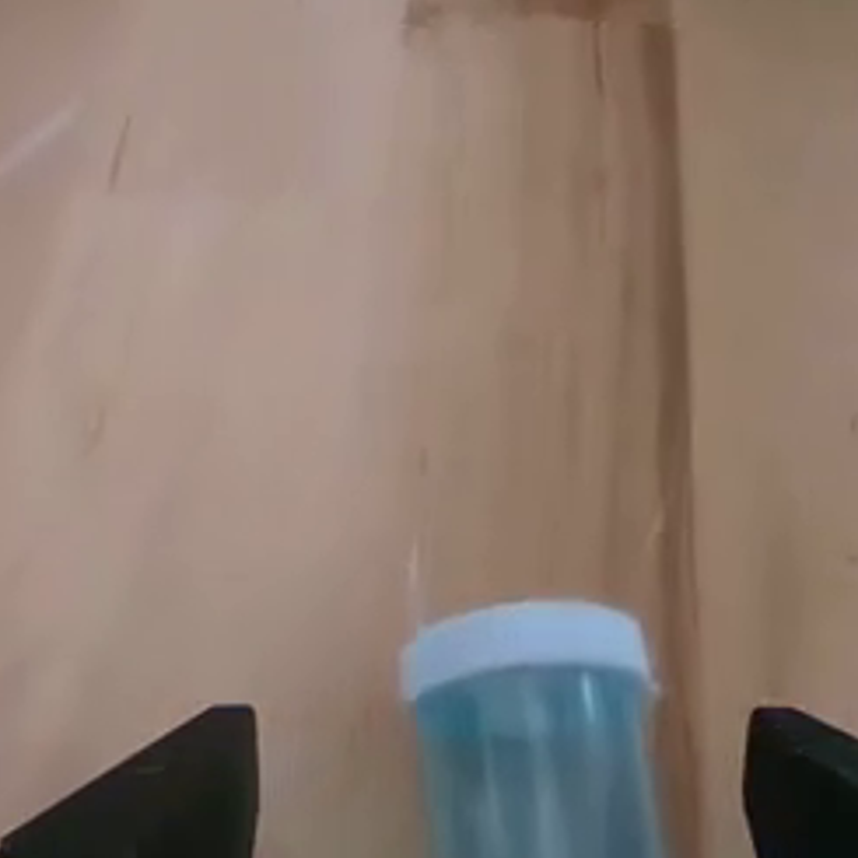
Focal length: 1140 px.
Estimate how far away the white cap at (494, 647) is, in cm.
11.5
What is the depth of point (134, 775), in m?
0.088
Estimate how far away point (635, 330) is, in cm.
16.4
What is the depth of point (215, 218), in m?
0.172
